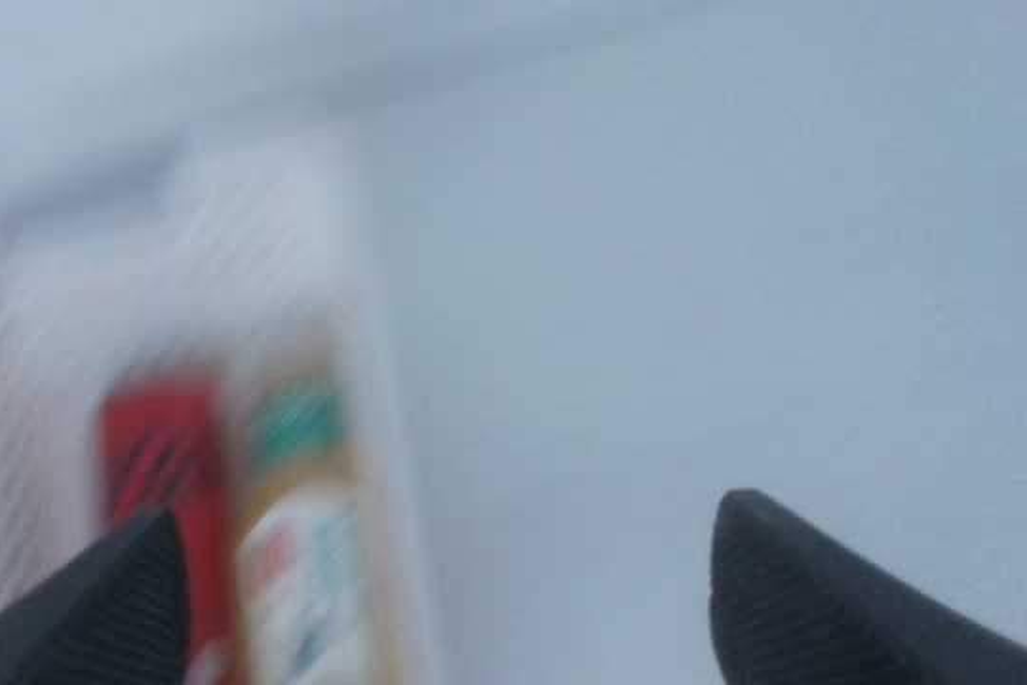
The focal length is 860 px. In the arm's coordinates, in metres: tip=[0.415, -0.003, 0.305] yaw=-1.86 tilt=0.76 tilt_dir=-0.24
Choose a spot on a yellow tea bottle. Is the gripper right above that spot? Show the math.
Yellow tea bottle: pixel (301, 560)
Going straight down, the gripper lands at: (475, 645)
Gap right in the picture ~ -0.071 m
Gap up in the picture ~ 0.035 m
Picture right, in the arm's axes = (cos(yaw), sin(yaw)) = (cos(-1.86), sin(-1.86)) = (-0.285, -0.958)
Picture up, in the arm's axes = (-sin(yaw), cos(yaw)) = (0.958, -0.285)
Move = gap right * picture right + gap up * picture up = -0.071 * (-0.285, -0.958) + 0.035 * (0.958, -0.285) = (0.054, 0.058) m
Target = tip + move = (0.415, -0.003) + (0.054, 0.058) = (0.469, 0.055) m
Length of the move = sqrt(0.054**2 + 0.058**2) = 0.079 m
Lined up (within 0.02 m)? 0.079 >= 0.02, so no
